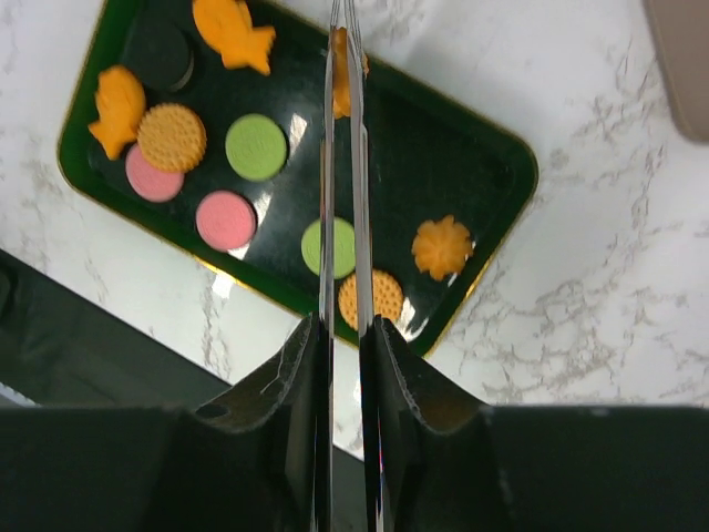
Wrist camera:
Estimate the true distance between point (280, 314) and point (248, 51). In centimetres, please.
19.2 cm

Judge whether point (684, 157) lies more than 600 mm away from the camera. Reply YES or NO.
NO

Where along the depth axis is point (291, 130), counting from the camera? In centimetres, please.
30.8 cm

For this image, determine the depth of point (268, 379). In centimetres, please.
9.1 cm

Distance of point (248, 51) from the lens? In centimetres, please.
29.1 cm

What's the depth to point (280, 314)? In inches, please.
13.6 in

